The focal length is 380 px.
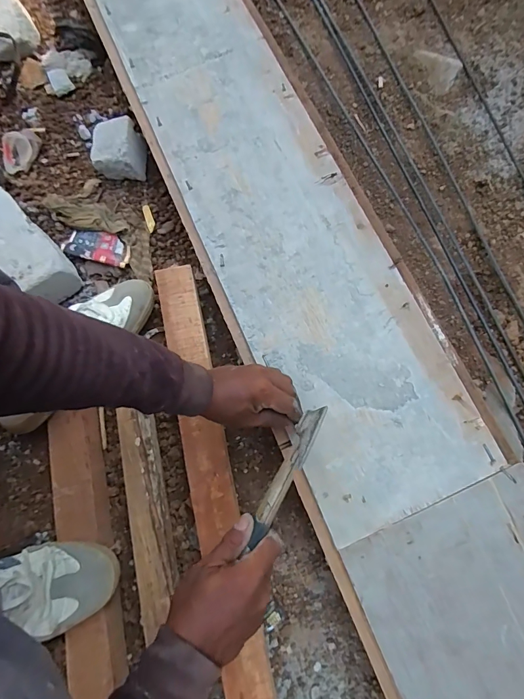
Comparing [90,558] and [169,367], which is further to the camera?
[90,558]

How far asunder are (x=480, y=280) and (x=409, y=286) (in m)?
0.19

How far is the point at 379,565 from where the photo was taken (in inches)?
17.92

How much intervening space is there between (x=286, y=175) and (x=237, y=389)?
0.36m

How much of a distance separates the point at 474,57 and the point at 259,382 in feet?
2.56

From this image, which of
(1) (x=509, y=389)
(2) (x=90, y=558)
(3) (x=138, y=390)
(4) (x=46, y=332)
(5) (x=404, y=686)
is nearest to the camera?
(4) (x=46, y=332)

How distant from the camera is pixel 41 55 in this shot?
2.725 feet

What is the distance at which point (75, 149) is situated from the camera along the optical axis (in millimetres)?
777

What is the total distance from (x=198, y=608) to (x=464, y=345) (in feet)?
1.74

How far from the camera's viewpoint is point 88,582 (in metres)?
0.49

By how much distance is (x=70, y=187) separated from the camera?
0.74 m

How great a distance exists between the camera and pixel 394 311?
0.53 m

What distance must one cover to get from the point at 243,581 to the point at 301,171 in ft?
1.82

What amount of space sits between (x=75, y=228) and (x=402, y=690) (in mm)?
830

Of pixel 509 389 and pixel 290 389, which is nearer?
pixel 290 389

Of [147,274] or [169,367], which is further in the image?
[147,274]

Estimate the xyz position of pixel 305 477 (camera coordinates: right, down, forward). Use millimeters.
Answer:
(59, 167, 491)

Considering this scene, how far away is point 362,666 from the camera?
1.683ft

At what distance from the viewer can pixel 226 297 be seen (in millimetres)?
562

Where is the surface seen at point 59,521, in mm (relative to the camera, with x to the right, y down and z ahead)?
(-277, 237, 550)

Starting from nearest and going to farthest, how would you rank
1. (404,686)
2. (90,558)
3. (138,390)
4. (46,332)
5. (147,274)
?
(46,332), (138,390), (404,686), (90,558), (147,274)

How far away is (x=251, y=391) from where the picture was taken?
43.8 centimetres

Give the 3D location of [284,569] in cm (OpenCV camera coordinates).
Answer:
(3.5, 31.3, 54.2)
